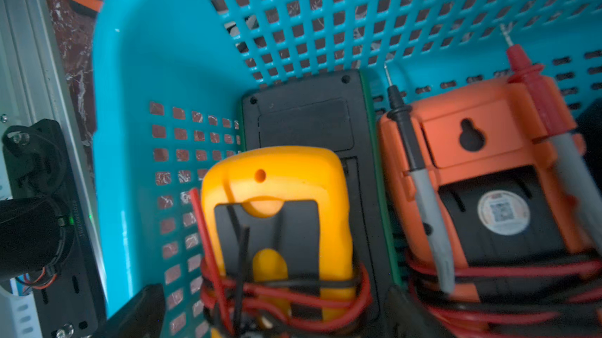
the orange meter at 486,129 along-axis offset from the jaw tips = 5.3 cm
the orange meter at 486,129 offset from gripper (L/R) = right by 10.9 cm
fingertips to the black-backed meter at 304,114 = 9.8 cm
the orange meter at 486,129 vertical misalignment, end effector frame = up by 4.8 cm
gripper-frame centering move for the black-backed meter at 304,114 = right by 2.0 cm and up by 4.6 cm
